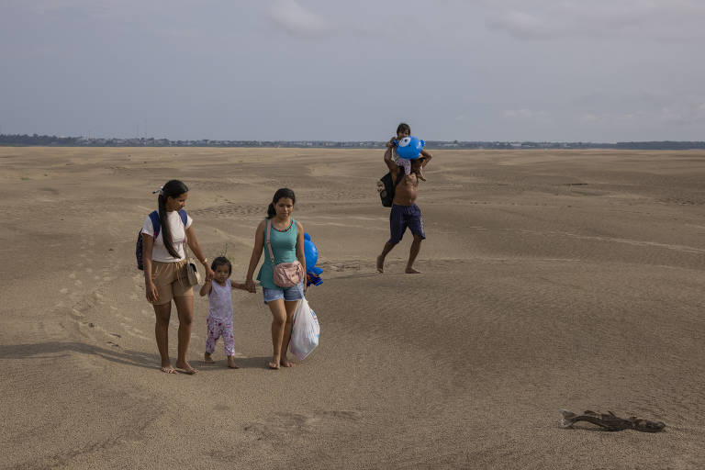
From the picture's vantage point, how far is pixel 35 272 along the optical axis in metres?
9.27

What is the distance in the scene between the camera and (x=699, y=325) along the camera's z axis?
6520mm

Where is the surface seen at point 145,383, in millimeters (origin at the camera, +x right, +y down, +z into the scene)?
(-1560, 1117, 5012)

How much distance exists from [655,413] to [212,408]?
9.83ft

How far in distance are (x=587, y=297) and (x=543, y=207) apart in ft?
38.0

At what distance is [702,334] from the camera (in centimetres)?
624

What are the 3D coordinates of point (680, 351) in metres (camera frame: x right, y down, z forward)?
(2.87, 1.01, 5.81)

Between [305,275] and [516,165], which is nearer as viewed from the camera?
[305,275]

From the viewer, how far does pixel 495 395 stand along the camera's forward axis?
5000mm

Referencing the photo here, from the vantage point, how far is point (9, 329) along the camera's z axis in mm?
6262

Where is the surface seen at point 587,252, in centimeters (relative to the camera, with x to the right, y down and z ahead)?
(423, 32, 1195)

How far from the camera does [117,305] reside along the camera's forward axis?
26.2 ft

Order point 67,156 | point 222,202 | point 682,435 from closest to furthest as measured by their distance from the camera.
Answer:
point 682,435
point 222,202
point 67,156

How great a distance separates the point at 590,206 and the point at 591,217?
3.90 metres

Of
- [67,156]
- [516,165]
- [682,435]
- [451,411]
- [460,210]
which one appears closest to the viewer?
[682,435]

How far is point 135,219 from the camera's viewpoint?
14773mm

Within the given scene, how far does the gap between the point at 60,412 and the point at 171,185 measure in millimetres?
1748

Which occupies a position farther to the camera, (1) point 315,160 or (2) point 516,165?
(1) point 315,160

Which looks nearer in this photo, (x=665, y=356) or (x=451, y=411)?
(x=451, y=411)

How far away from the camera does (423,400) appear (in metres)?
4.99

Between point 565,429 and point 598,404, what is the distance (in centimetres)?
77

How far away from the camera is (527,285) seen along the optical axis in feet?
27.2

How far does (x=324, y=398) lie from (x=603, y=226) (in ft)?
38.2
